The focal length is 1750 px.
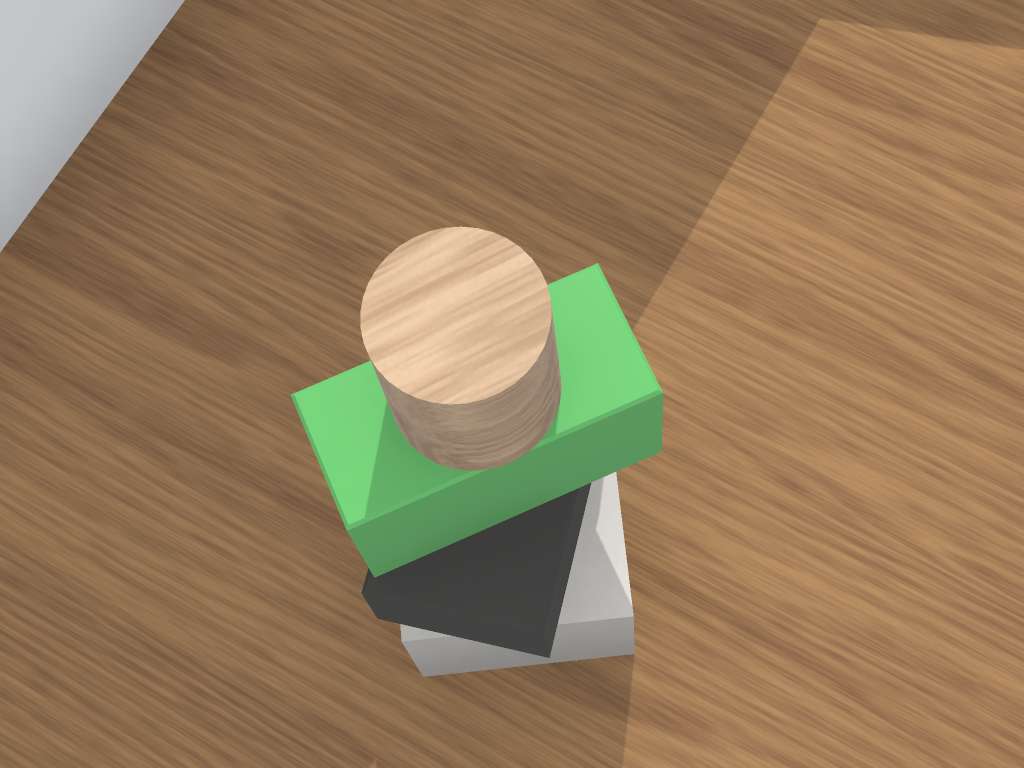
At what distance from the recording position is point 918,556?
397mm

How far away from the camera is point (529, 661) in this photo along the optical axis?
39.1cm

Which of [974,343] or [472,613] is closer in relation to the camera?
[472,613]

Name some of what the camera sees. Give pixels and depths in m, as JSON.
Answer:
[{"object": "block", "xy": [456, 504], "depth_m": 0.321}]

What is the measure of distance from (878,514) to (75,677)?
0.188m

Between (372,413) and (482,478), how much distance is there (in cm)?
2.3

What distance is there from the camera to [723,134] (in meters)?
0.438

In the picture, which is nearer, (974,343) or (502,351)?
(502,351)

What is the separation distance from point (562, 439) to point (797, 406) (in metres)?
0.114

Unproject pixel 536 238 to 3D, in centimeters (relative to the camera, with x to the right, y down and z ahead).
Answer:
(0.6, -3.6, 43.2)

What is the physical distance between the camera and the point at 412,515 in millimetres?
316

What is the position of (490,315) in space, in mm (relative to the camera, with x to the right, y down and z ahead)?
(-3, -11, 283)

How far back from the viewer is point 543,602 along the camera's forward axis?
33.7 centimetres

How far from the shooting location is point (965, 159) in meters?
0.431

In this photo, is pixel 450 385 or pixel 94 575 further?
pixel 94 575

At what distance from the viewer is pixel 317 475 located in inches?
16.31

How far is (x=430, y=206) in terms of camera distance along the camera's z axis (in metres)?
0.437
